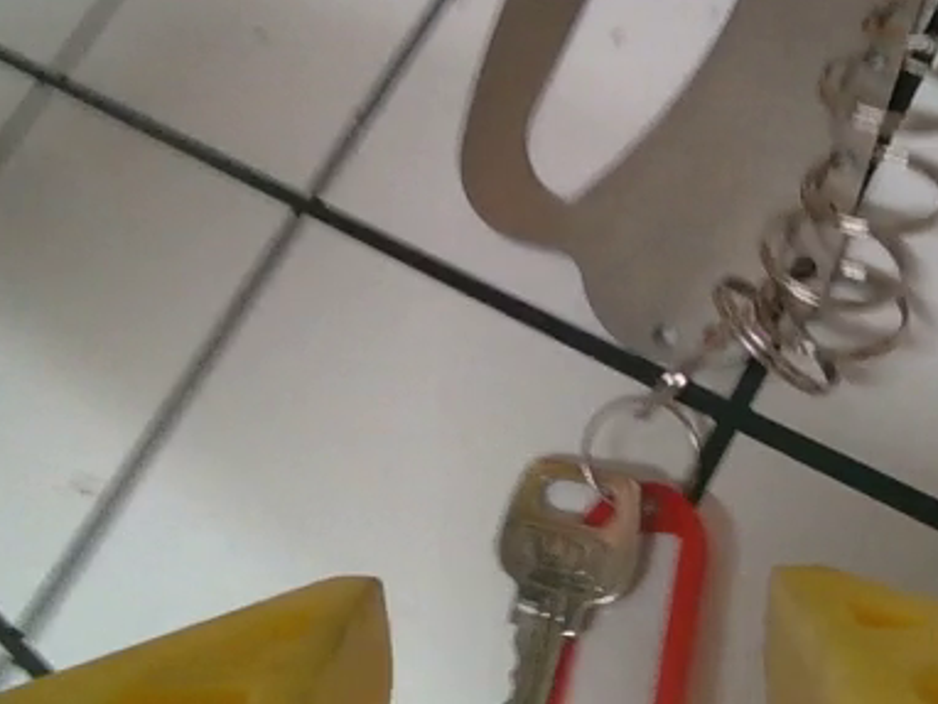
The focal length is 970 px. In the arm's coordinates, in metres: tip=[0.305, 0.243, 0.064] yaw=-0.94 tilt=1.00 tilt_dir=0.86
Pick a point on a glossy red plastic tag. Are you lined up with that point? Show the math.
Glossy red plastic tag: at (683, 638)
Where the gripper would land, going straight down: (703, 678)
Offset right in the image ≈ -0.002 m
Offset up in the image ≈ 0.005 m
Image right, in the arm's axes = (cos(yaw), sin(yaw)) = (cos(-0.94), sin(-0.94)) = (0.590, -0.808)
Image up, in the arm's axes = (-sin(yaw), cos(yaw)) = (0.808, 0.590)
Move = offset right × image right + offset up × image up = -0.002 × (0.590, -0.808) + 0.005 × (0.808, 0.590) = (0.003, 0.005) m
Goal = tip + move = (0.305, 0.243) + (0.003, 0.005) = (0.308, 0.248) m
Length of the move = √(0.003² + 0.005²) = 0.006 m
Lined up (within 0.02 m)? 0.006 < 0.02, so yes
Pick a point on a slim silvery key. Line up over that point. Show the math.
Slim silvery key: at (551, 614)
Where the gripper would land, going straight down: (703, 678)
Offset right in the image ≈ -0.022 m
Offset up in the image ≈ 0.010 m
Image right, in the arm's axes = (cos(yaw), sin(yaw)) = (cos(-0.94), sin(-0.94)) = (0.590, -0.808)
Image up, in the arm's axes = (-sin(yaw), cos(yaw)) = (0.808, 0.590)
Move = offset right × image right + offset up × image up = -0.022 × (0.590, -0.808) + 0.010 × (0.808, 0.590) = (-0.005, 0.024) m
Goal = tip + move = (0.305, 0.243) + (-0.005, 0.024) = (0.300, 0.267) m
Length of the move = √((-0.005)² + 0.024²) = 0.025 m
Lined up already (within 0.02 m)? 0.025 ≥ 0.02, so no
